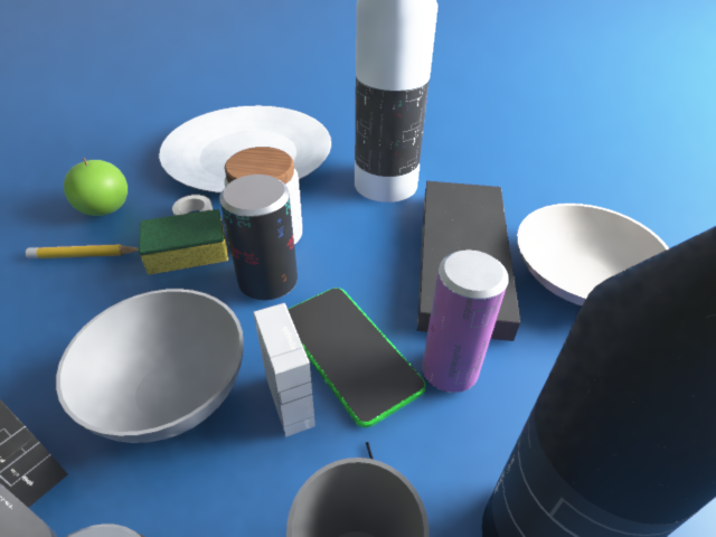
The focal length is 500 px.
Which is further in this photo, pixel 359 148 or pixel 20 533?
pixel 359 148

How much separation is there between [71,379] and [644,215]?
2.239ft

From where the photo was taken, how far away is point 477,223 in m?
0.592

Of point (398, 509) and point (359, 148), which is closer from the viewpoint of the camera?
point (398, 509)

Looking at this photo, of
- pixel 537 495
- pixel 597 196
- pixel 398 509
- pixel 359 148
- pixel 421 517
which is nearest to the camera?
pixel 537 495

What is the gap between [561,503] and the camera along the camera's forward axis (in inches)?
10.00

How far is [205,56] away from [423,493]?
37.93 inches

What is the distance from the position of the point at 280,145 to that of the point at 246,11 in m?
0.681

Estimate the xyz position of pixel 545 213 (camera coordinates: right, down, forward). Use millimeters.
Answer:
(223, -66, 593)

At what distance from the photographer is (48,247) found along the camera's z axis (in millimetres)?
576

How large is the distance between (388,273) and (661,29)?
1093 millimetres

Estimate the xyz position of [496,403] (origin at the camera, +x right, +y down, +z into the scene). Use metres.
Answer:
(0.125, 0.122, 0.450)

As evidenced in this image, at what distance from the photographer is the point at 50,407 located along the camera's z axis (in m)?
0.441

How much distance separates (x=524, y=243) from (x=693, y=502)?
0.379 m

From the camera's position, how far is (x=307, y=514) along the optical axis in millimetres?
314

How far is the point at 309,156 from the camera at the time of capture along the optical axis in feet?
2.402

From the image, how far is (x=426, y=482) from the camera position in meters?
0.397

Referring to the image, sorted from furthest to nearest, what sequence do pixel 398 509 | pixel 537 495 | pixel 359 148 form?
1. pixel 359 148
2. pixel 398 509
3. pixel 537 495

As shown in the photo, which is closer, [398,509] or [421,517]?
[421,517]

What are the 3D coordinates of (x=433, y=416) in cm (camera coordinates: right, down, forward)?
(6.7, 13.1, 44.0)

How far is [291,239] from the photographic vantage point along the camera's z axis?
50.6 cm

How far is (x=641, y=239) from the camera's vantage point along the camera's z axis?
56.9 centimetres

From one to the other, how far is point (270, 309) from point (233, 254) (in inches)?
4.86
